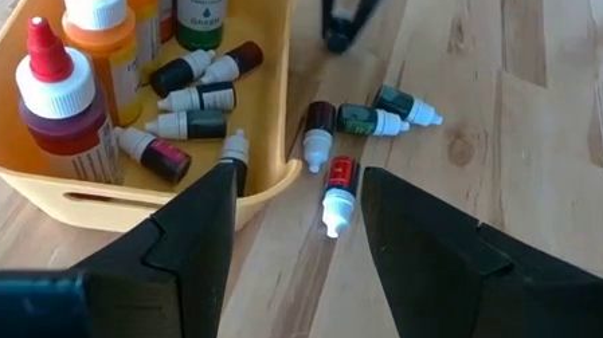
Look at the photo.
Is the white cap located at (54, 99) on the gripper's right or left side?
The answer is left.
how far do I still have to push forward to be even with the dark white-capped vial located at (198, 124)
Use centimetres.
I'd say 14.9 centimetres.
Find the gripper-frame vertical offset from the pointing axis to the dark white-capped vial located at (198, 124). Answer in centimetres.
The up/down offset of the dark white-capped vial located at (198, 124) from the tool axis, in the end effector's frame, is 4.2 centimetres down.
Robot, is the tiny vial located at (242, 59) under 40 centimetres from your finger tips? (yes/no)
yes
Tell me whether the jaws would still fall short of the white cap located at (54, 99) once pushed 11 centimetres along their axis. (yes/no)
no
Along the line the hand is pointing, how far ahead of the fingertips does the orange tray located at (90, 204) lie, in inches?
Approximately 2.5 inches.
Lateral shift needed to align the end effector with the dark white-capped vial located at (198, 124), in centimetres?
For the dark white-capped vial located at (198, 124): 5.3 centimetres to the left.
